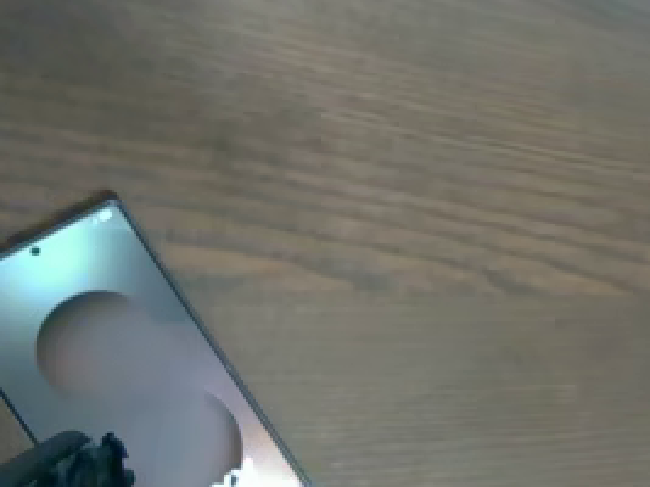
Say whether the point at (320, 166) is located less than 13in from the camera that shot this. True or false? False.
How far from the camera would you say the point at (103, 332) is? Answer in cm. Close to 35.1cm.
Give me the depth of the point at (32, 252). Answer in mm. I'd estimate 349mm.
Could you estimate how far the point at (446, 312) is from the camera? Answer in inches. About 16.6in from the camera.
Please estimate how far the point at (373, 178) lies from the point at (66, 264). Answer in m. That's roughly 0.155m.
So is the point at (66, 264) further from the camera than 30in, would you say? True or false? False.
